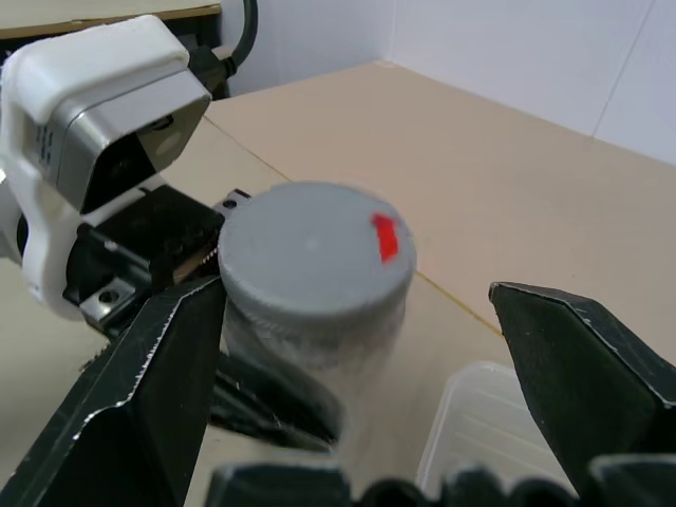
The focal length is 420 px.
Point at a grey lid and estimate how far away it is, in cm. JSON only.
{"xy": [301, 261], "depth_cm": 9.4}
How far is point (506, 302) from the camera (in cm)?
9.3
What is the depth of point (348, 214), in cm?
10.7
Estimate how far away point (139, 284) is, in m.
0.132
